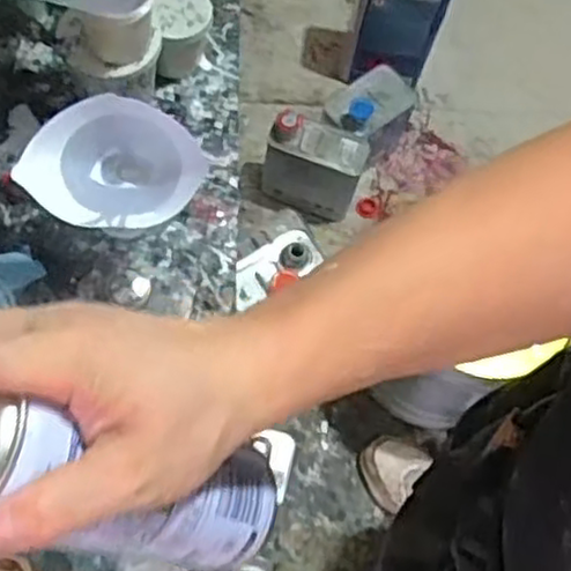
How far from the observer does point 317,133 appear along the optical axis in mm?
1337

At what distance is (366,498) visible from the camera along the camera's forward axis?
1342 mm

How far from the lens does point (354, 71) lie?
58.61 inches

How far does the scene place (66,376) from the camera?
297mm

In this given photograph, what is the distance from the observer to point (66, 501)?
286 millimetres

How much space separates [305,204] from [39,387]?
3.965ft

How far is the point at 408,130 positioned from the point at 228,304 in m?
0.91

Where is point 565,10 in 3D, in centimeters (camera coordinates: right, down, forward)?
(54.8, -54.3, 160.0)

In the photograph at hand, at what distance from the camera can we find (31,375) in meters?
0.29

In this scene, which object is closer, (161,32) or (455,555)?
(455,555)

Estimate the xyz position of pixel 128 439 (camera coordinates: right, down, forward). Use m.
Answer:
(-0.058, 0.056, 0.300)

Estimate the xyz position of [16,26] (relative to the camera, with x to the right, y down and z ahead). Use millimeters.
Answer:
(-233, -225, 673)

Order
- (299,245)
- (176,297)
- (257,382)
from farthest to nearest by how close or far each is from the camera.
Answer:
(299,245), (176,297), (257,382)

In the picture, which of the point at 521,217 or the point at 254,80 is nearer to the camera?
the point at 521,217

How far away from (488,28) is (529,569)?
1.36 metres

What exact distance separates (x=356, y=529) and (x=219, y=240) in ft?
2.43

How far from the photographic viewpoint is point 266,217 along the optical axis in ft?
4.77

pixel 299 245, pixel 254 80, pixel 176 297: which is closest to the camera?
pixel 176 297

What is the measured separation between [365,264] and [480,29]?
4.386ft

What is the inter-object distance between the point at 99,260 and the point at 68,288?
0.04 meters

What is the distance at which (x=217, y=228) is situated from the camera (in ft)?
2.46

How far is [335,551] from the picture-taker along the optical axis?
131.7cm
